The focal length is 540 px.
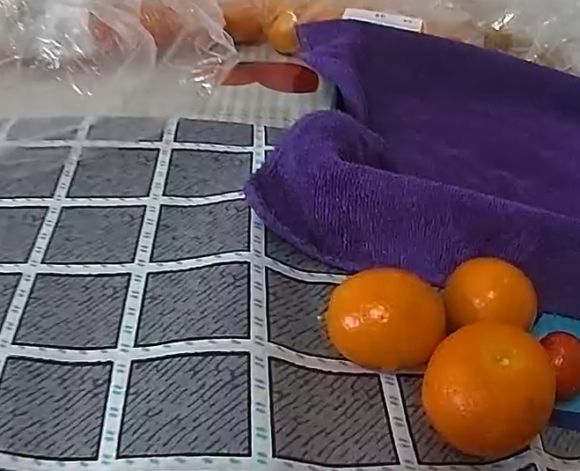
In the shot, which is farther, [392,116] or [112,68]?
[392,116]

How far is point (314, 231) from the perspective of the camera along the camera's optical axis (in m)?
0.199

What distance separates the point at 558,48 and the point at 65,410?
407 mm

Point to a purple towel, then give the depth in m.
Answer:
(563, 183), 0.270 m

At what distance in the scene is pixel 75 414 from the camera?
5.55 inches

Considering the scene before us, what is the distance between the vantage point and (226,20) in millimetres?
388

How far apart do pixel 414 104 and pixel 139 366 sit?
231 mm

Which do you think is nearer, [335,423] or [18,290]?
[335,423]

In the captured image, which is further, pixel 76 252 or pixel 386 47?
pixel 386 47

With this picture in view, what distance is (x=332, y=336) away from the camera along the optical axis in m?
0.161

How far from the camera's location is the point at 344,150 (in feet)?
0.665

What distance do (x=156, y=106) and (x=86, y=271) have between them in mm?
113

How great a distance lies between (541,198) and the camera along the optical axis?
252 millimetres

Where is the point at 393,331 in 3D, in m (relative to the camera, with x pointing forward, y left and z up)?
(0.152, -0.030, -0.027)

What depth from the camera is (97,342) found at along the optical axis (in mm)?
162

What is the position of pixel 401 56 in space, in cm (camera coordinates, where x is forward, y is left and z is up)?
(33.3, -7.0, 11.8)

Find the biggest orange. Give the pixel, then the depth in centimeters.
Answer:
(488, 387), 13.3 centimeters

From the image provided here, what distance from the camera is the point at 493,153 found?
282mm

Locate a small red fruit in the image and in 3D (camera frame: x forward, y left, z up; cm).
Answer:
(569, 361), at (15.3, -9.0, -3.7)

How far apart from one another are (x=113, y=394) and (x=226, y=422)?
35mm
